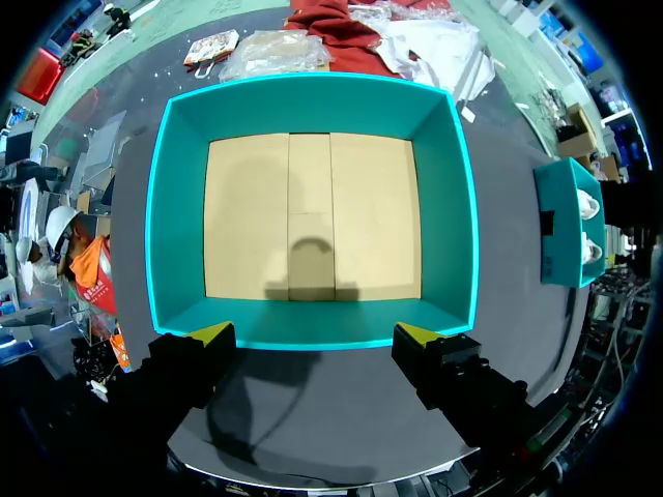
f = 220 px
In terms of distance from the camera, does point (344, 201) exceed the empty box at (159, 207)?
Yes
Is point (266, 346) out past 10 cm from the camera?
Yes
